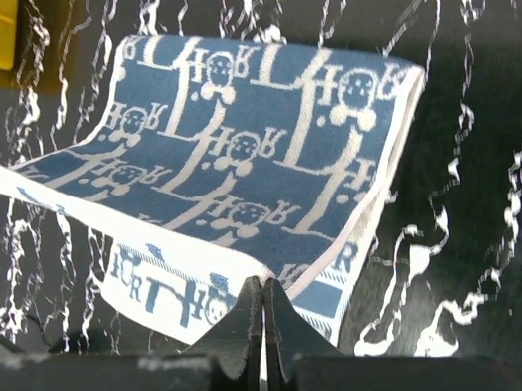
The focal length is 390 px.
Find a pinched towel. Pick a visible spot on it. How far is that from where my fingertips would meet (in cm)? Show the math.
Where the fingertips would meet: pixel (263, 288), depth ≈ 14.9 cm
Pinched towel: pixel (239, 159), depth ≈ 29.4 cm
Ahead = object depth - fingertip depth = 29.4 - 14.9 = 14.5 cm
Right of the fingertips ≈ -2.0 cm
Down from the fingertips ≈ -7.8 cm
Distance = √(ahead² + right² + down²) = √(14.5² + (-2.0)² + (-7.8)²) = 16.6 cm
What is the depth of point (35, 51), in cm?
43.2
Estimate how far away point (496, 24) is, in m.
0.232
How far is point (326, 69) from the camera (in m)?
0.263
